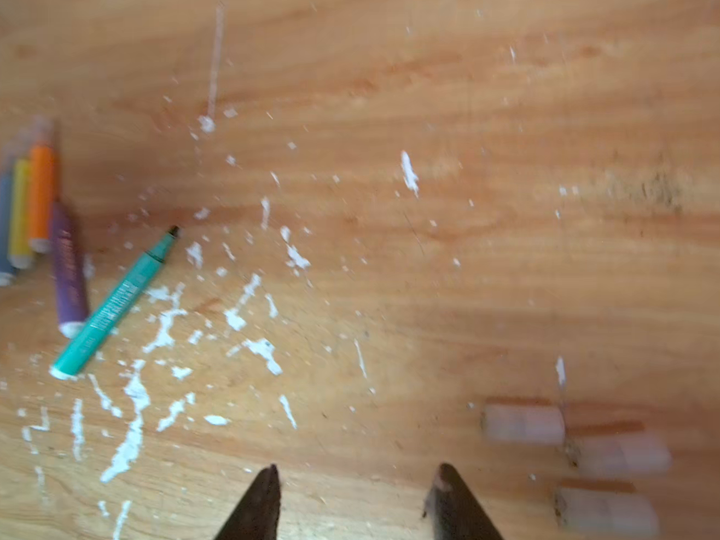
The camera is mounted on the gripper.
Query: Which sideways direction, left or right, would not bring the gripper nearer to the teal plastic marker at (123, 297) as the camera sees it?
Result: right
Query: For someone behind the camera facing the same way, is the teal plastic marker at (123, 297) on their right-hand side?
Result: no
